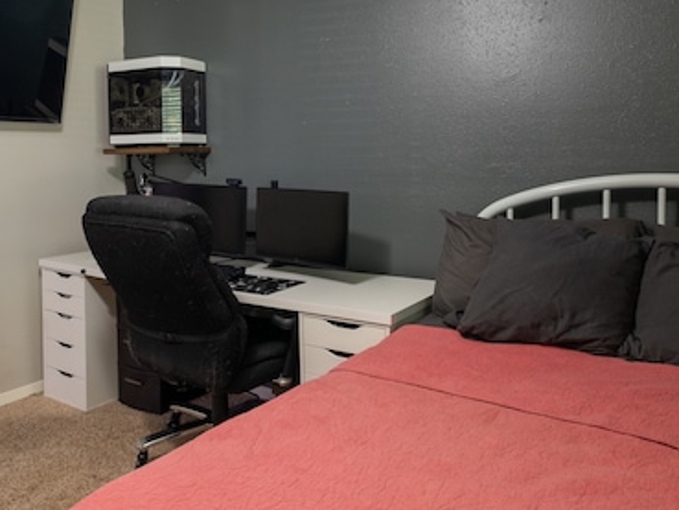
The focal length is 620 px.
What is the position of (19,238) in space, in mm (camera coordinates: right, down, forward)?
(-1656, -84, 3052)

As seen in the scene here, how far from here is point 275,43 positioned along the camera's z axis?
117 inches

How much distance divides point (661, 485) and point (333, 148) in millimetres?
1982

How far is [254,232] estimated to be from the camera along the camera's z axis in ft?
9.91

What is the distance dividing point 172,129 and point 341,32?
104 centimetres

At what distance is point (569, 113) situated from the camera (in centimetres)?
234

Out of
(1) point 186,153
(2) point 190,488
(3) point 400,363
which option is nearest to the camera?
(2) point 190,488

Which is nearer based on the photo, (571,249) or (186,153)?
(571,249)

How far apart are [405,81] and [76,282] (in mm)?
1817

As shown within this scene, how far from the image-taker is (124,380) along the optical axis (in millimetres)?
3019

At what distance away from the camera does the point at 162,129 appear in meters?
3.16

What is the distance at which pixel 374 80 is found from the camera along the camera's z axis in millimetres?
2707

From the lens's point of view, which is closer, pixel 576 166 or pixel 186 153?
pixel 576 166

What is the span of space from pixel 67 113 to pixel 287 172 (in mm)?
1313

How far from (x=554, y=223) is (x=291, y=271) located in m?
1.21

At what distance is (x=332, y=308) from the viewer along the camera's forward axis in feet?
7.30

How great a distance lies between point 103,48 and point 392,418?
2888 mm

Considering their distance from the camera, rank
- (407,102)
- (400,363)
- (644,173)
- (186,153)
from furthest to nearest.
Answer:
(186,153) > (407,102) > (644,173) > (400,363)

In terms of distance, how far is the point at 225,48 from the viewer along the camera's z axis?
3131 mm

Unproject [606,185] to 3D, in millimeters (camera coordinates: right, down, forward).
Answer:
(906, -250, 2224)

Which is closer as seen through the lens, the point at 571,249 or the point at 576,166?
the point at 571,249

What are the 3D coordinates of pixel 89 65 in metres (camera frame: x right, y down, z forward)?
(-1.42, -1.08, 3.30)

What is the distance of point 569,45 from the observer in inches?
90.4
